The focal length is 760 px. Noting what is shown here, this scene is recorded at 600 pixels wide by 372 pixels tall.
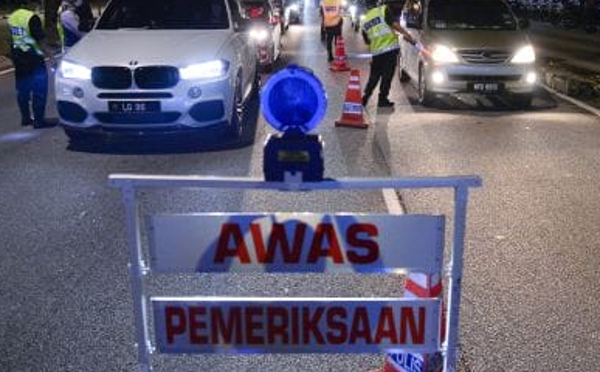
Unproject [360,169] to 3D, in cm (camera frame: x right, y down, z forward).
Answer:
(67, -18, 843)

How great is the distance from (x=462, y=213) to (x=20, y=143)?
8.55 metres

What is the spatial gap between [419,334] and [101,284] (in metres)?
2.94

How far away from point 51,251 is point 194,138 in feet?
14.8

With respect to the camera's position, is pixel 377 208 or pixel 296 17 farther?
pixel 296 17

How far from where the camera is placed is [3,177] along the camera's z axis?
8366 millimetres

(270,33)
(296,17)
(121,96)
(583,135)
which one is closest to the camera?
(121,96)

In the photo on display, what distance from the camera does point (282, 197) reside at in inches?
292

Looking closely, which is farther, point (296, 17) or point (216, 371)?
point (296, 17)

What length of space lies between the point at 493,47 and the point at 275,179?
1009cm

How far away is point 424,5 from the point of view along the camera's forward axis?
45.2ft

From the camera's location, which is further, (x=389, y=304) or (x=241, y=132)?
(x=241, y=132)

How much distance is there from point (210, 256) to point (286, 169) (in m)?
0.43

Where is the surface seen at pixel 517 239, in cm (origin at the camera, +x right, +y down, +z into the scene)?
(175, 43, 609)

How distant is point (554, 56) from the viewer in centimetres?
2188

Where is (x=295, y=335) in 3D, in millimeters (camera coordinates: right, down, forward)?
(-18, 579, 2934)

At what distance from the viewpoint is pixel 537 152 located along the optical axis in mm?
9365

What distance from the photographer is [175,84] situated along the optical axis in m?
8.86

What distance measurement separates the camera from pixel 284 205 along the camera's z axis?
707 cm

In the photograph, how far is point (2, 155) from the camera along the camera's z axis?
9.47m

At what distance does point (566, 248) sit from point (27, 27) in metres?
7.78

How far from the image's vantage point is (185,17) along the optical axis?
10.4 metres

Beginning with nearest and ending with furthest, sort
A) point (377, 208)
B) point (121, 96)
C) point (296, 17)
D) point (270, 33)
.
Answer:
point (377, 208) → point (121, 96) → point (270, 33) → point (296, 17)
